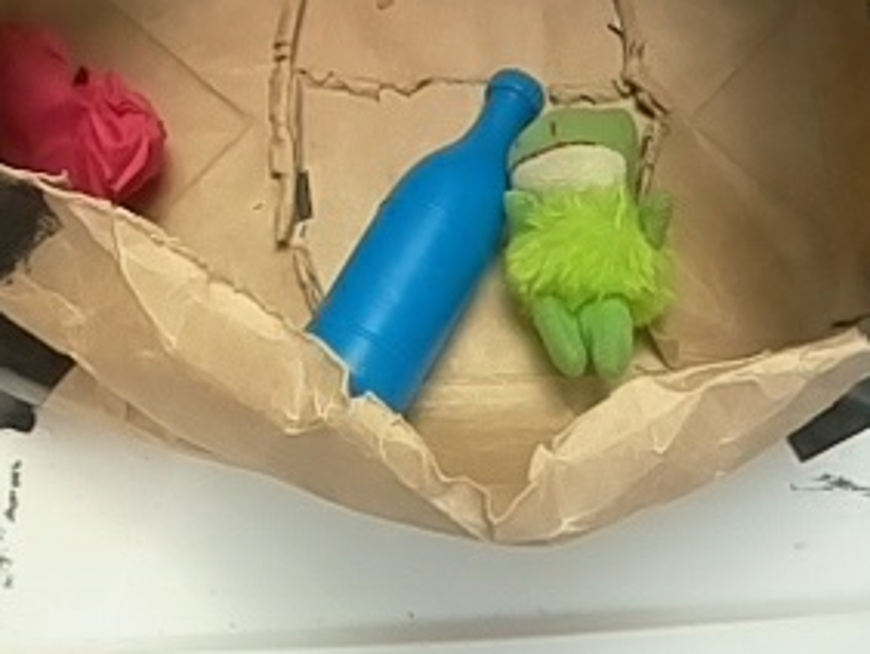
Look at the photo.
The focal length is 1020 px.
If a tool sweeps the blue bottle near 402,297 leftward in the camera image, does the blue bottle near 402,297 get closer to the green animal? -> no
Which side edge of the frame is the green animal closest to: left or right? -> right
